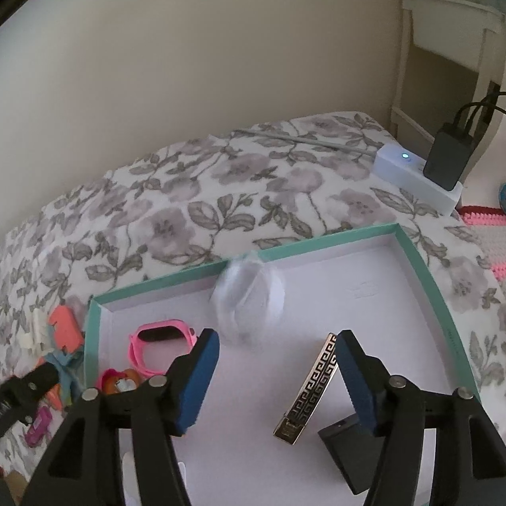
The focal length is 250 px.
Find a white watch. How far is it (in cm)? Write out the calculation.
Position in the image: (248, 298)
Opposite edges: (240, 257), (258, 341)
Span in pixels = √((258 - 240)² + (341 - 257)²) = 86 px
Real span ≈ 6.5 cm
Distance = focal length · real span / span in pixels = 250 · 6.5 / 86 = 18.9 cm
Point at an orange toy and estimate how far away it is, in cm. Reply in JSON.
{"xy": [117, 376], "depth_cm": 14.1}
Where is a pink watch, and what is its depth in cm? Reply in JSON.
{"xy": [162, 343], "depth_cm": 18.4}
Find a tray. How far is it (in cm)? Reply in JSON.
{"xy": [422, 259], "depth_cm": 17.4}
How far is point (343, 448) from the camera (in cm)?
11.3
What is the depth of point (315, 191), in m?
0.262
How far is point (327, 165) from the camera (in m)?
0.287
